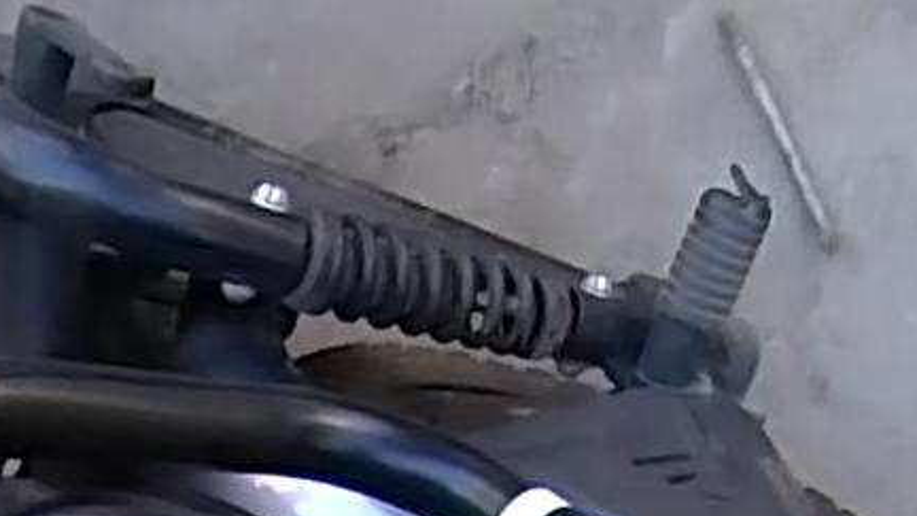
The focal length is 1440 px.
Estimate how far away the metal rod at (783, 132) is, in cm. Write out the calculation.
Edges: (722, 11), (836, 247)
Actual size ≈ 15.3 cm
Size in the image = √((836 - 722)² + (247 - 11)²) = 262 px
Distance from the camera = focal length · actual size / size in the image = 1440 · 15.3 / 262 = 84.1 cm
